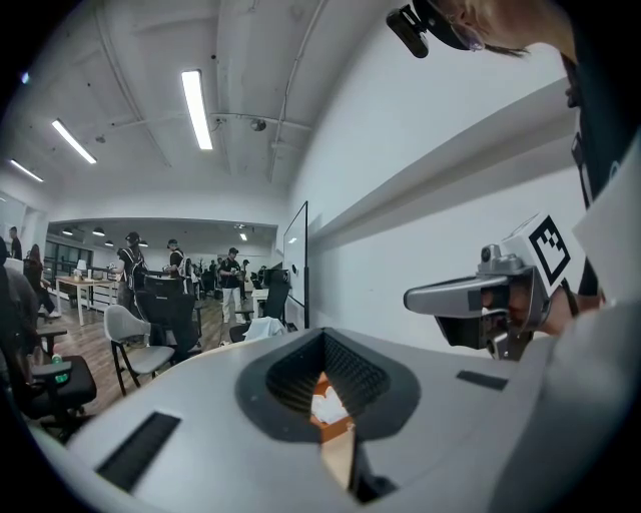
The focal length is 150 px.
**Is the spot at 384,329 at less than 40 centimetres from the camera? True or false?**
False.

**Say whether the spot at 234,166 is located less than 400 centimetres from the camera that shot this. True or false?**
True.

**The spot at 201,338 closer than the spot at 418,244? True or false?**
False.

